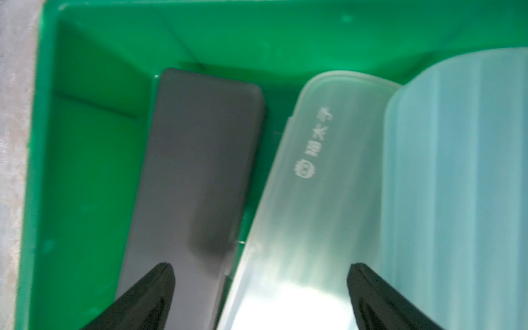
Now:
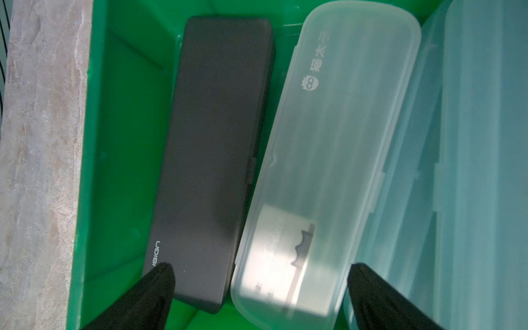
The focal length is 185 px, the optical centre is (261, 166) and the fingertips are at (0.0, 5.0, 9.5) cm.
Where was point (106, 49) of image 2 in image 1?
[52, 113]
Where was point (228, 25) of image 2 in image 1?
[211, 85]
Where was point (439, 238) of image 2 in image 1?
out of view
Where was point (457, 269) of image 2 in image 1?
out of view
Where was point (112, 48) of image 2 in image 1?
[62, 111]
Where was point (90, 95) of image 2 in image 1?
[33, 156]
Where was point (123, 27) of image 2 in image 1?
[76, 86]
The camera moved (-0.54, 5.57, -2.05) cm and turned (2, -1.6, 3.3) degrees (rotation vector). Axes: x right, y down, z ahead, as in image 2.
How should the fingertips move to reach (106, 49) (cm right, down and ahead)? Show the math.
Match in image 1: (52, 113)
Lens distortion: small
With the camera's turn undone = (52, 113) rotated by (-2, 1.6, -3.3) degrees = (63, 133)
Parallax in y = 133 - 49 = 84 px
Pixels from centre = 133 - 166 = -33 px
Depth = (focal length * move down - pixels from centre * move ahead) / parallax = (185 * 5.57 - (-33) * (-2.05)) / 84 = (1030.45 - 67.65) / 84 = 962.8 / 84 = 11.5 cm
Right of the camera: about -9.7 cm
Down from the camera: about -6.8 cm
From the fingertips = (right, down, depth) - fingertips = (-9.7, -6.8, 11.5) - (0.0, 5.0, 9.5) = (-9.7, -11.8, 2.0) cm
Between the fingers? no
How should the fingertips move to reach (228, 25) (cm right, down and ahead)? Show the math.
Match in image 1: (211, 85)
Lens distortion: small
With the camera's turn undone = (211, 85) rotated by (-2, 1.6, -3.3) degrees = (213, 96)
Parallax in y = 96 - 25 = 71 px
Pixels from centre = 96 - 166 = -70 px
Depth = (focal length * move down - pixels from centre * move ahead) / parallax = (185 * 5.57 - (-70) * (-2.05)) / 71 = (1030.45 - 143.5) / 71 = 886.95 / 71 = 12.5 cm
Right of the camera: about -2.2 cm
Down from the camera: about -8.9 cm
From the fingertips = (right, down, depth) - fingertips = (-2.2, -8.9, 12.5) - (0.0, 5.0, 9.5) = (-2.2, -13.9, 3.0) cm
Between the fingers? no
